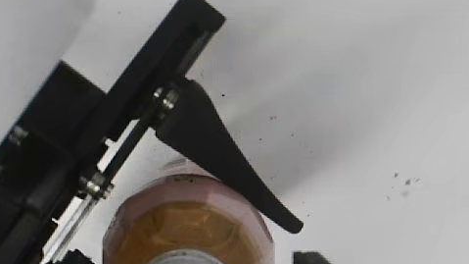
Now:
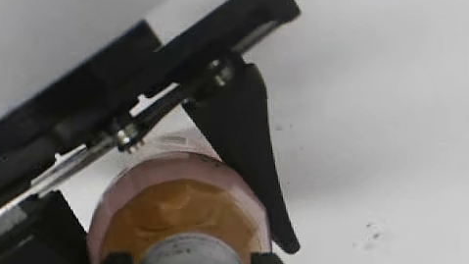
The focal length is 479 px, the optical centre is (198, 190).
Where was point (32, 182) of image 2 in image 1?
[44, 251]
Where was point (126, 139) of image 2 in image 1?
[96, 188]
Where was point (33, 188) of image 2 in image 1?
[46, 257]
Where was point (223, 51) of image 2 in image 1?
[166, 76]
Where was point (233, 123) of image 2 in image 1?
[194, 137]
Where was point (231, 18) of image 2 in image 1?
[160, 45]
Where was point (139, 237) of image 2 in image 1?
out of view
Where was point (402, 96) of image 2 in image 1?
[384, 40]
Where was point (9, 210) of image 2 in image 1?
out of view
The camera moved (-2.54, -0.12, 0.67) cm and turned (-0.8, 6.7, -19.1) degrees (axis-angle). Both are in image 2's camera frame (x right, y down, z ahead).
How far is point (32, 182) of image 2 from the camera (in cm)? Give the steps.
Match in image 1: (44, 251)
Lens distortion: small
Without the rotation = (44, 251) rotated by (0.8, -6.7, 19.1) degrees = (-31, 181)
Shift in x = -31 - 32 = -63 px
Pixels from centre = -31 - 198 = -229 px
Depth = (focal length * move right - pixels from centre * move ahead) / shift = (479 * (-2.54) - (-229) * 0.67) / (-63) = (-1216.66 - (-153.43)) / (-63) = -1063.23 / (-63) = 16.9 cm
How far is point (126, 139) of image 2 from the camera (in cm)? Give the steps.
Match in image 1: (96, 188)
Lens distortion: small
Without the rotation = (96, 188) rotated by (0.8, -6.7, 19.1) degrees = (44, 137)
Shift in x = 44 - 126 = -82 px
Pixels from centre = 44 - 198 = -154 px
Depth = (focal length * move right - pixels from centre * move ahead) / shift = (479 * (-2.54) - (-154) * 0.67) / (-82) = (-1216.66 - (-103.18)) / (-82) = -1113.48 / (-82) = 13.6 cm
